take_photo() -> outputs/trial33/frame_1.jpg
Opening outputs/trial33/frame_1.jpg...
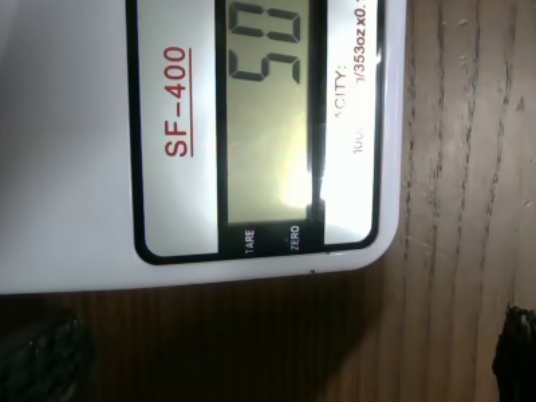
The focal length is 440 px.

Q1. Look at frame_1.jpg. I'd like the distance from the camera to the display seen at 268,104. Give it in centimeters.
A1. 9.6 cm

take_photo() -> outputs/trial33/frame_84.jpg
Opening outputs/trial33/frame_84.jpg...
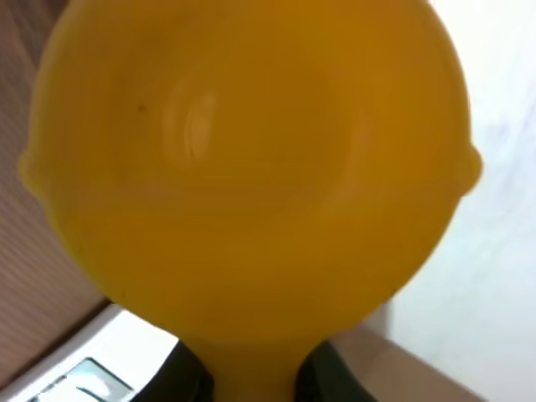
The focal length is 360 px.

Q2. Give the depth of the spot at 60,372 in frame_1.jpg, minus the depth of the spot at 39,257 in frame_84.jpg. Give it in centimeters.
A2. -10.4 cm

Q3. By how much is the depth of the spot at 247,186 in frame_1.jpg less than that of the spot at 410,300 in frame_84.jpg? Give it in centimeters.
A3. 71.0 cm

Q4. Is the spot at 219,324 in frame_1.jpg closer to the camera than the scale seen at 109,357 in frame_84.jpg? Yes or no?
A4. yes

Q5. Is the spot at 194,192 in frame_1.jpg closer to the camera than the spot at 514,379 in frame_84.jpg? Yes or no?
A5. yes

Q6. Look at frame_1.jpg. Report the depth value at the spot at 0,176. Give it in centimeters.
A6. 8.8 cm

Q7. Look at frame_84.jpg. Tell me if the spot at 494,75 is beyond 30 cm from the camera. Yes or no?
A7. yes

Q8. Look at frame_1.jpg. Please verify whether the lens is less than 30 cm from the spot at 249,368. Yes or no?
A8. yes

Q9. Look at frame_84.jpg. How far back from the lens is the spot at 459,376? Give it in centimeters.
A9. 91.6 cm

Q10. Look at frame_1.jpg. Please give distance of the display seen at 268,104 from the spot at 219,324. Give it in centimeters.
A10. 6.3 cm

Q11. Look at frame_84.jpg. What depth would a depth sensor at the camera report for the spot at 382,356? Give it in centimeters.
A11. 102.0 cm

